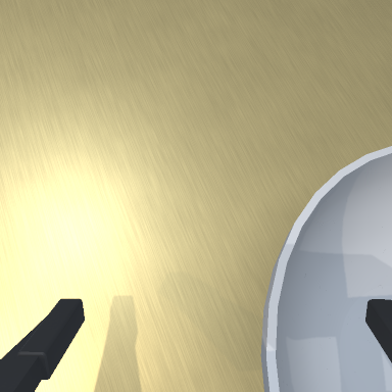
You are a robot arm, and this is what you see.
Can you tell how far the bowl at [367, 255] is from the camera?
Answer:
Around 180 mm.
Are the camera and the surface at [1, 345] more than 100 mm apart? Return a boolean.
Answer:
True
Find the depth of the surface at [68, 372].
Answer:
Around 151 mm.
Depth to the surface at [252, 341], please.
Answer:
Around 164 mm.
From the camera's point of view, which is nearer: the surface at [290, 321] or the surface at [245, 53]?
Answer:
The surface at [290, 321].
